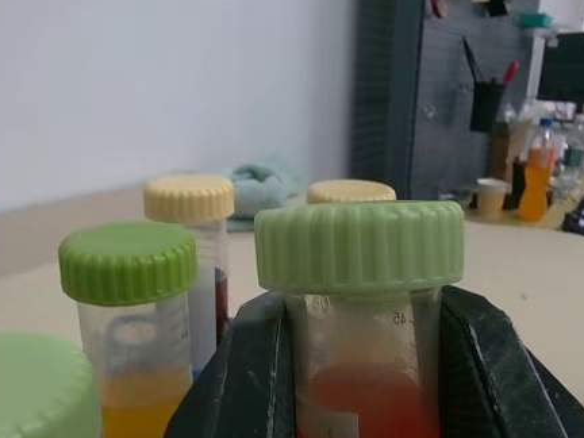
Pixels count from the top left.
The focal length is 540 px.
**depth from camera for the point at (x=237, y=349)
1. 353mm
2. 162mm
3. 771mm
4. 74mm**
4

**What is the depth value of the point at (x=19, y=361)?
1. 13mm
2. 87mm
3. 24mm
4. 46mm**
2

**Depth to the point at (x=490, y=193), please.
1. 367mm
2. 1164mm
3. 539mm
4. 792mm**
2

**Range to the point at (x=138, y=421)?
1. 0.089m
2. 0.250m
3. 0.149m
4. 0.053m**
3

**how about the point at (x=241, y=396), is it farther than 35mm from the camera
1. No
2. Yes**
2

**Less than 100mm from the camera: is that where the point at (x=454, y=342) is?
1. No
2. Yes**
2

